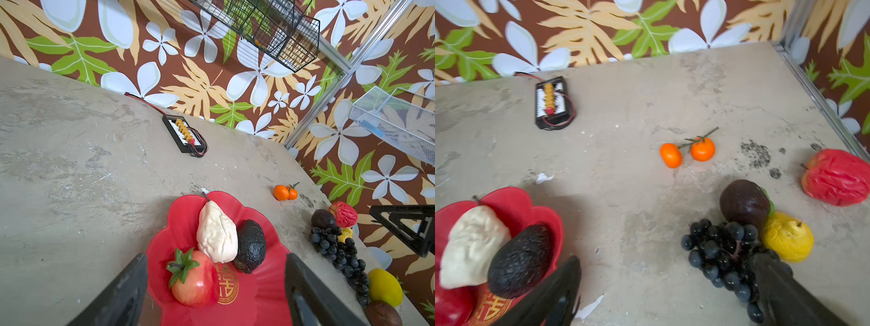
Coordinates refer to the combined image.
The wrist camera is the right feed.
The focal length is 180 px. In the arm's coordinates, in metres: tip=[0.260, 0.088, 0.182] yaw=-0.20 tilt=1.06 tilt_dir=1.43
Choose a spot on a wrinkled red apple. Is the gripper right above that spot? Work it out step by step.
Wrinkled red apple: pixel (840, 178)
Going straight down, the gripper lands at: (677, 282)
Error right in the picture ~ 0.213 m
Error up in the picture ~ 0.100 m
Picture right, in the arm's axes = (cos(yaw), sin(yaw)) = (cos(-0.20), sin(-0.20)) = (0.980, -0.199)
Picture up, in the arm's axes = (-sin(yaw), cos(yaw)) = (0.199, 0.980)
Move = error right * picture right + error up * picture up = 0.213 * (0.980, -0.199) + 0.100 * (0.199, 0.980) = (0.229, 0.056) m
Goal = tip + move = (0.260, 0.088) + (0.229, 0.056) = (0.489, 0.144) m
Distance to move = sqrt(0.229**2 + 0.056**2) = 0.236 m
Lined up (within 0.02 m)? 0.236 >= 0.02, so no
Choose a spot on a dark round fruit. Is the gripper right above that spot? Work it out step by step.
Dark round fruit: pixel (744, 201)
Going straight down, the gripper lands at: (677, 282)
Error right in the picture ~ 0.088 m
Error up in the picture ~ 0.076 m
Picture right, in the arm's axes = (cos(yaw), sin(yaw)) = (cos(-0.20), sin(-0.20)) = (0.980, -0.199)
Picture up, in the arm's axes = (-sin(yaw), cos(yaw)) = (0.199, 0.980)
Move = error right * picture right + error up * picture up = 0.088 * (0.980, -0.199) + 0.076 * (0.199, 0.980) = (0.101, 0.057) m
Goal = tip + move = (0.260, 0.088) + (0.101, 0.057) = (0.361, 0.145) m
Distance to move = sqrt(0.101**2 + 0.057**2) = 0.116 m
Lined up (within 0.02 m)? 0.116 >= 0.02, so no
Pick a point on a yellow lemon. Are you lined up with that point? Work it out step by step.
Yellow lemon: pixel (787, 237)
Going straight down, the gripper lands at: (677, 282)
Error right in the picture ~ 0.129 m
Error up in the picture ~ 0.038 m
Picture right, in the arm's axes = (cos(yaw), sin(yaw)) = (cos(-0.20), sin(-0.20)) = (0.980, -0.199)
Picture up, in the arm's axes = (-sin(yaw), cos(yaw)) = (0.199, 0.980)
Move = error right * picture right + error up * picture up = 0.129 * (0.980, -0.199) + 0.038 * (0.199, 0.980) = (0.134, 0.012) m
Goal = tip + move = (0.260, 0.088) + (0.134, 0.012) = (0.394, 0.100) m
Distance to move = sqrt(0.134**2 + 0.012**2) = 0.135 m
Lined up (within 0.02 m)? 0.135 >= 0.02, so no
